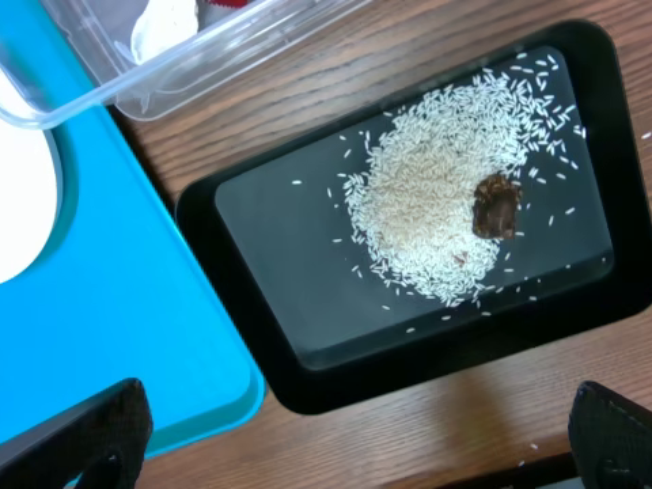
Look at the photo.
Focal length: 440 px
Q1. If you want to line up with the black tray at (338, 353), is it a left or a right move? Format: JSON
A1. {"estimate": "left"}

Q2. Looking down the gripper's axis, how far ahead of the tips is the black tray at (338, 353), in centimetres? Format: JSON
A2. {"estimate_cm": 21.1}

